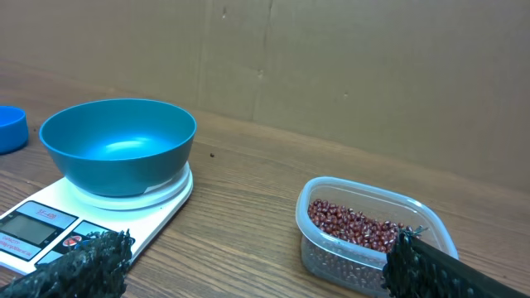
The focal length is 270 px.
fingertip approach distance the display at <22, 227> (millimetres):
141
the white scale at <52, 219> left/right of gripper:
left
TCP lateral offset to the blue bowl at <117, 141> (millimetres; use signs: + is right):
-212
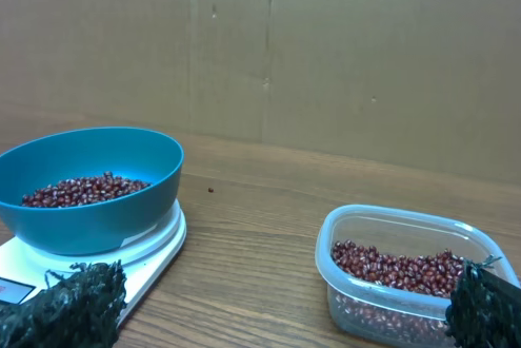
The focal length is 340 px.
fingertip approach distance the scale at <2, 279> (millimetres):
144
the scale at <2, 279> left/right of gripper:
left
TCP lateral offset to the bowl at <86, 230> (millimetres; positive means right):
-165
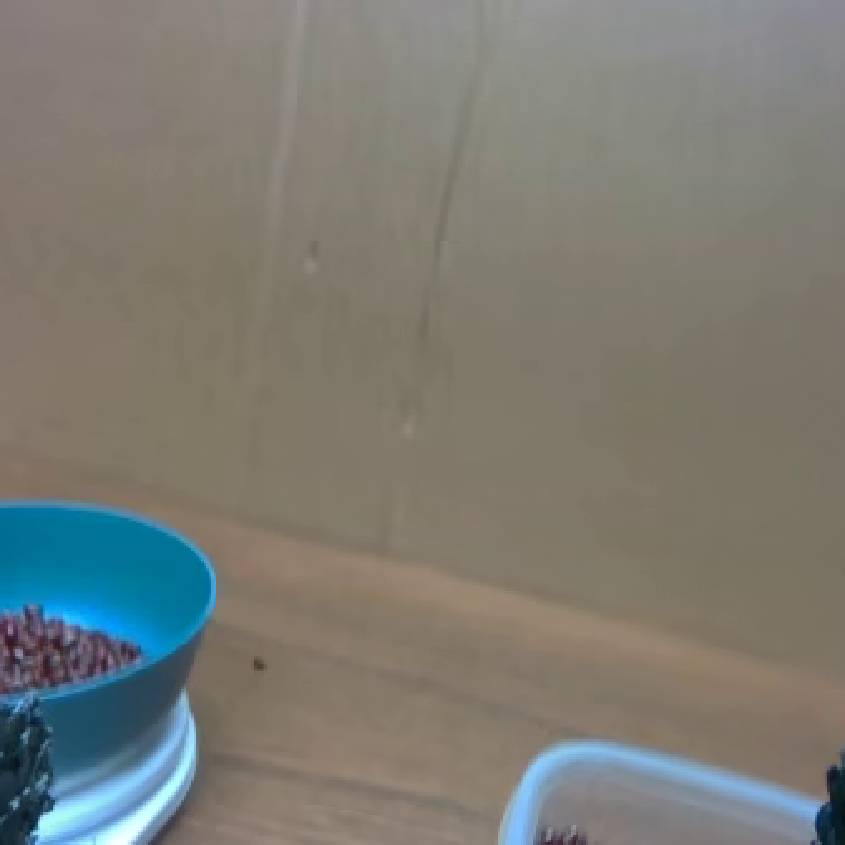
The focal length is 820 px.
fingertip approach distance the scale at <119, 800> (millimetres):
167
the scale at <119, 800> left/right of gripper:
left
